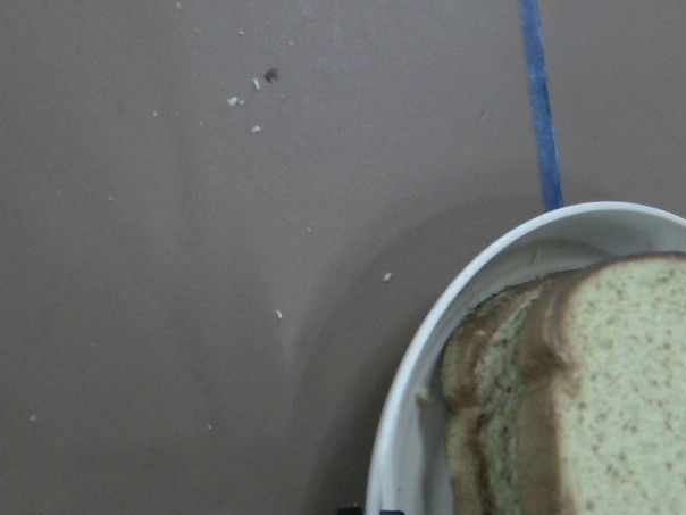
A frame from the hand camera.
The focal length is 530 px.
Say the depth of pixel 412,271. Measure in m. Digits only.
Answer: 0.184
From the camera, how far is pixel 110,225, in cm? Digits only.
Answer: 15.3
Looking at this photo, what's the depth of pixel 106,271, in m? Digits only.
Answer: 0.151
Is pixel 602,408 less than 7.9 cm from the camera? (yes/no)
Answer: No
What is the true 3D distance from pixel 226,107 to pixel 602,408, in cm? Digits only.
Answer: 14.0
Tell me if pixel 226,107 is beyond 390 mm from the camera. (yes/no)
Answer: No
